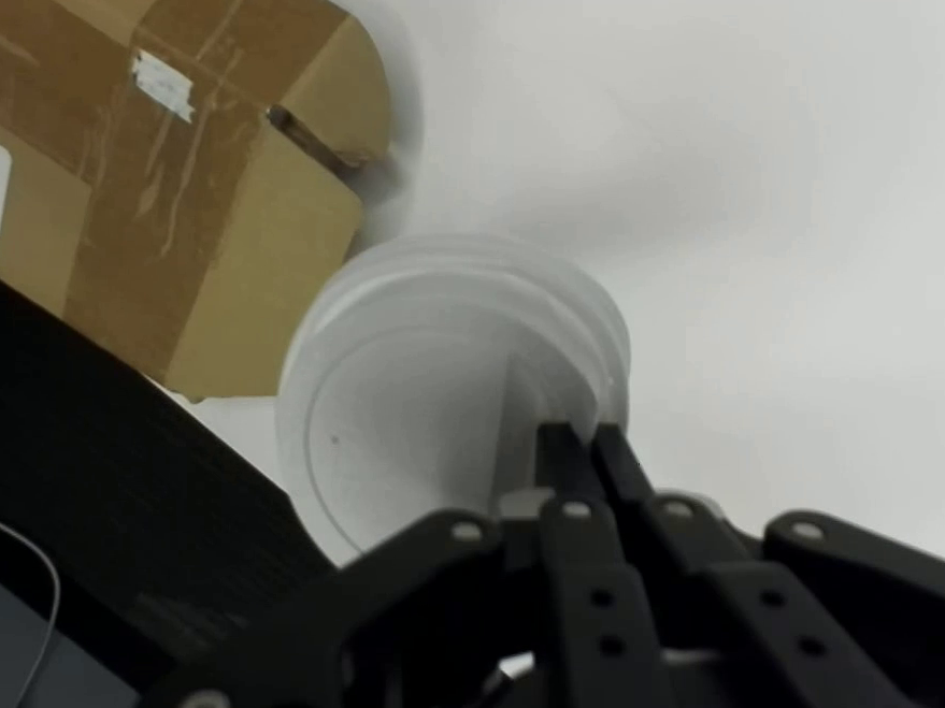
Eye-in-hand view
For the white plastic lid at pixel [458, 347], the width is 3 inches.
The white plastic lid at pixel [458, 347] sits 7 inches from the camera.
